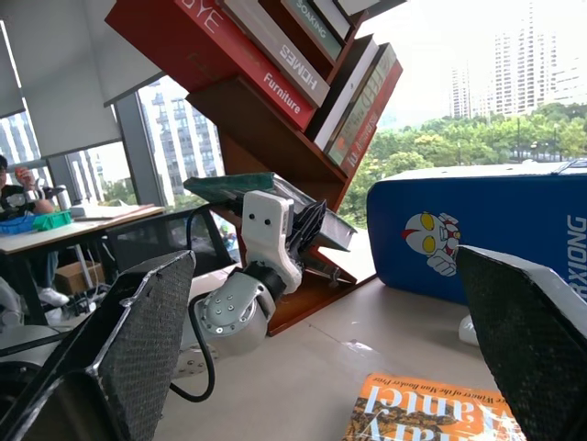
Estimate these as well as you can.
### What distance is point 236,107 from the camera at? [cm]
45.4 centimetres

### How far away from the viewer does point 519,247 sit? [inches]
14.5 inches

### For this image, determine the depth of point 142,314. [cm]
7.1 centimetres

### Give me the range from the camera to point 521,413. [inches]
2.8 inches

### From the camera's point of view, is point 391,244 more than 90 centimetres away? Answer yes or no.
no

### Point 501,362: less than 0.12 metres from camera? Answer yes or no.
yes

